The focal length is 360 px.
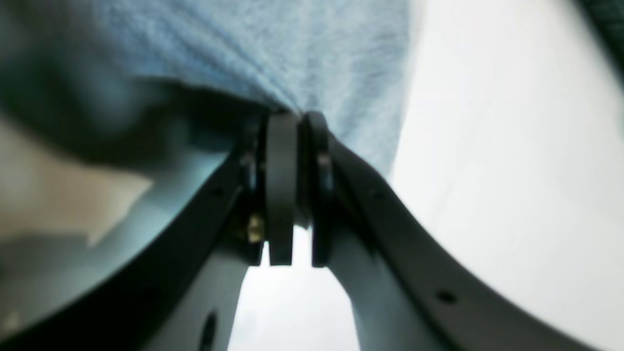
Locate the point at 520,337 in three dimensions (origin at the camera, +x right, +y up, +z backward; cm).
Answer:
(2.9, -2.3, -5.2)

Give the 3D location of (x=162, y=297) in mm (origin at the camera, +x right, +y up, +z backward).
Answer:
(-23, -19, -55)

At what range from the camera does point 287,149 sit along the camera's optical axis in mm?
98

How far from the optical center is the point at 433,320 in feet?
0.176

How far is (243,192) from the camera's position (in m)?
0.087

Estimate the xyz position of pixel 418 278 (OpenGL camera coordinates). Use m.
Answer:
(0.018, -0.017, -0.061)

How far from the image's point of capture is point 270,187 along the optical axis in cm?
9.3

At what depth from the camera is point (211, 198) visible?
8.0cm

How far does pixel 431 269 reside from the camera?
0.209 feet

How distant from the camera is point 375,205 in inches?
3.12

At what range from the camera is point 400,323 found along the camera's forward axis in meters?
0.062

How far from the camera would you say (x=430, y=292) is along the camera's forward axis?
0.059m
